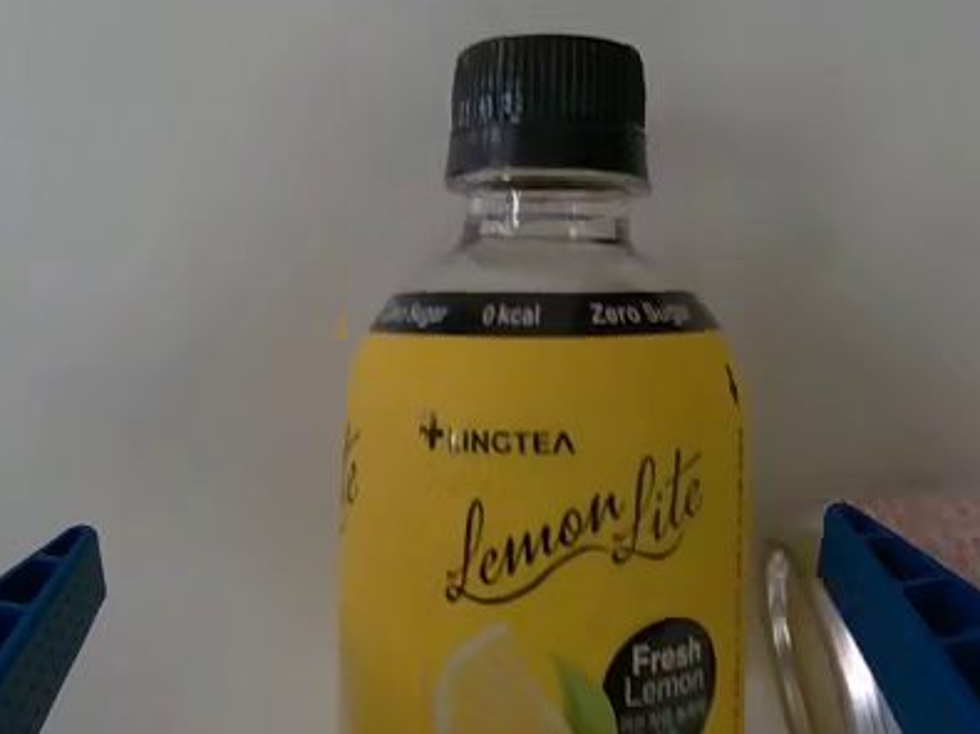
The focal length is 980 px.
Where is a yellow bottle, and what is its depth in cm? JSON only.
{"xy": [537, 633], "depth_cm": 12.3}
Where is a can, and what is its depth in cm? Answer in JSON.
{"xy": [824, 707], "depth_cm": 14.8}
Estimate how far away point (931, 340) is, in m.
0.183
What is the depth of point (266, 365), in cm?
18.7
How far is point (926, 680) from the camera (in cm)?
11.0
